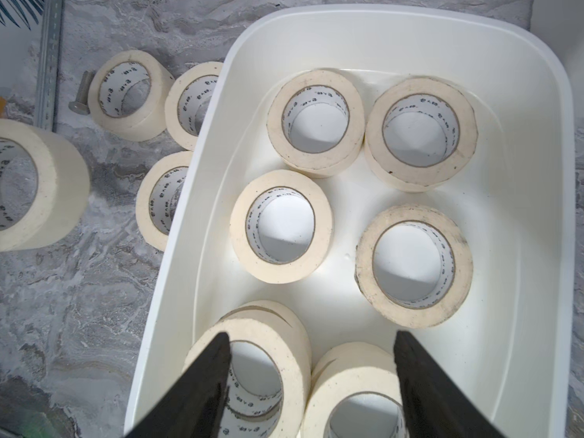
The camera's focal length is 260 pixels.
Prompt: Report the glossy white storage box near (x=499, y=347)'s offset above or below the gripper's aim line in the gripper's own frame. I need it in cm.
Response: It's 14.0 cm down in the gripper's frame.

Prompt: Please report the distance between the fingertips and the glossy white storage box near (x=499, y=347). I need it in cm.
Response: Close to 24.5 cm.

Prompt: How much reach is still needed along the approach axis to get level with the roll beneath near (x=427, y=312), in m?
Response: Still 0.120 m.

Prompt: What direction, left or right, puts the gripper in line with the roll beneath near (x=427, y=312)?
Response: The answer is right.

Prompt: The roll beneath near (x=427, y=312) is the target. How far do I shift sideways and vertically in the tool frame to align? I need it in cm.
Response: Go 10.7 cm right and 11.7 cm down.

